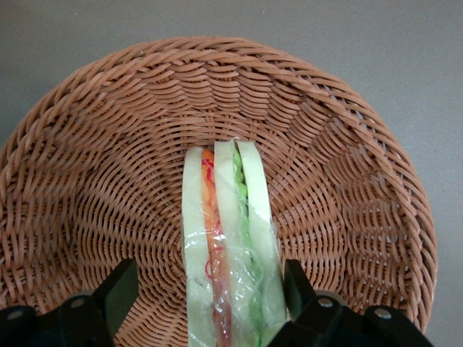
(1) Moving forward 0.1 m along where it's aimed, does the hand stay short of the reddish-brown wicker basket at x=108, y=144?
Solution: no
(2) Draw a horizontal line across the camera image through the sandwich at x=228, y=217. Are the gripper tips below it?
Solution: Yes.
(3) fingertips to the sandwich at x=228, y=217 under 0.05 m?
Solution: yes
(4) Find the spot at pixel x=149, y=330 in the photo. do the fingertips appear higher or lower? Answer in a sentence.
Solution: The fingertips are higher in the photo.
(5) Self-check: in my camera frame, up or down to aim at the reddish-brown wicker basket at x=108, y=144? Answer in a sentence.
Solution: To face the reddish-brown wicker basket at x=108, y=144 head-on, the arm should shift in its camera frame up.
